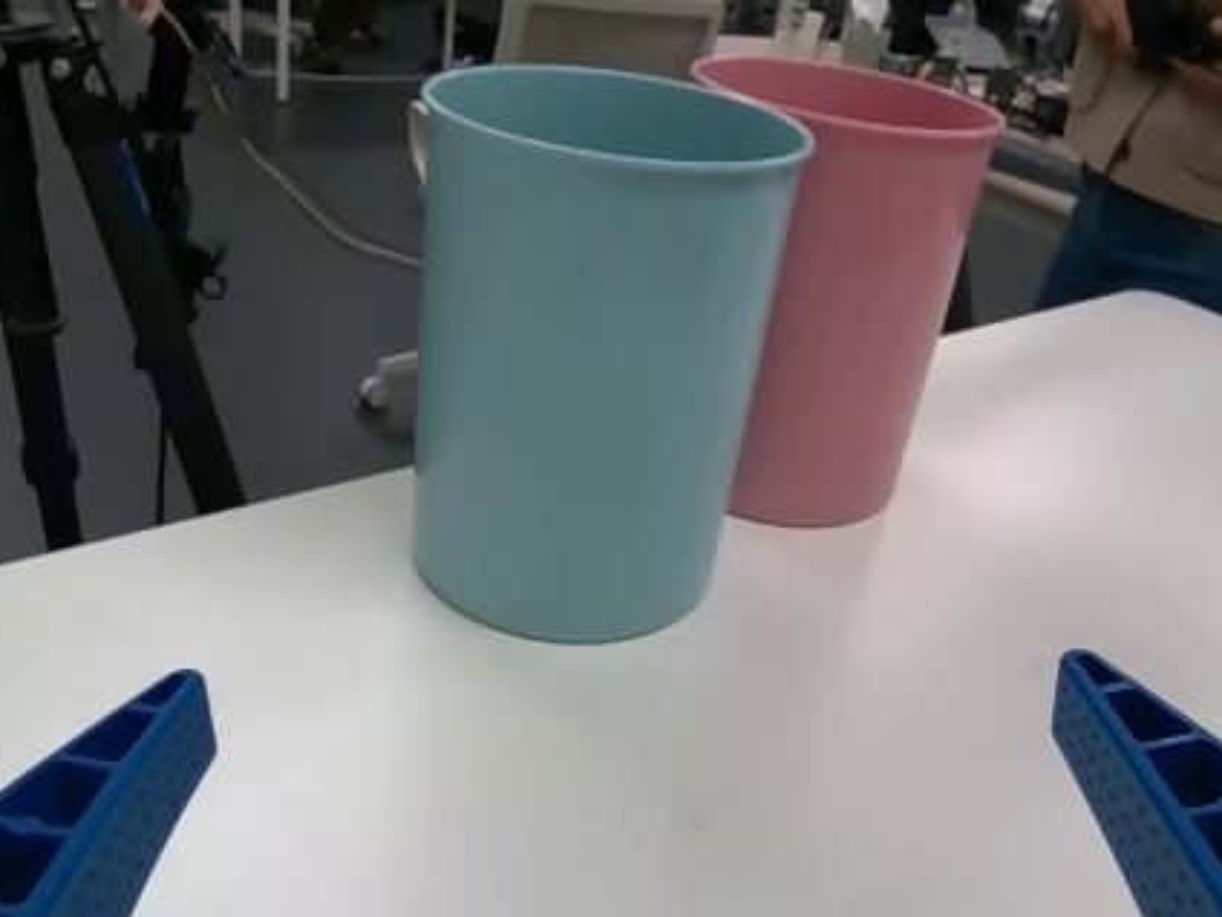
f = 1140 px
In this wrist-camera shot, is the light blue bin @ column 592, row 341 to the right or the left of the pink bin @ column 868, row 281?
left
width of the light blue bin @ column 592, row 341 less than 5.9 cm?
No
